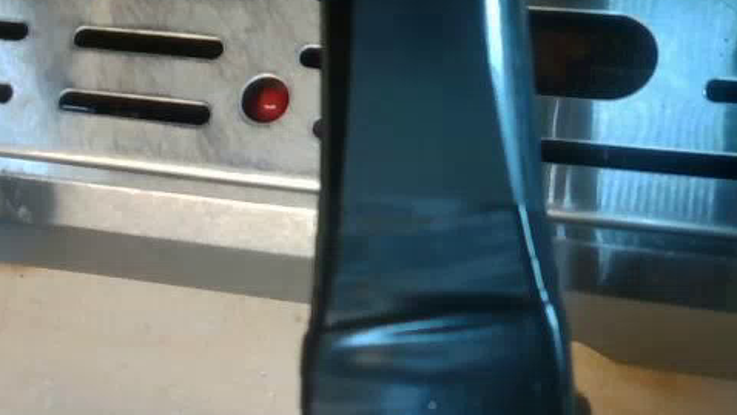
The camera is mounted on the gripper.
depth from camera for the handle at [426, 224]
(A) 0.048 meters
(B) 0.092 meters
B
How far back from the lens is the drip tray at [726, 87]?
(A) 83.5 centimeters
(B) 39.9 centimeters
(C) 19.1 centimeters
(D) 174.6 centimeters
C
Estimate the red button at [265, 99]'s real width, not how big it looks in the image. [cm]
1.1 centimeters
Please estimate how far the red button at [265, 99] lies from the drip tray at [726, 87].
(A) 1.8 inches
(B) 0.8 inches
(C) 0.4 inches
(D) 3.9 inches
D
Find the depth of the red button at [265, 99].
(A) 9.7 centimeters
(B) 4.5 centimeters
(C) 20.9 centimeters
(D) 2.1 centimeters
C
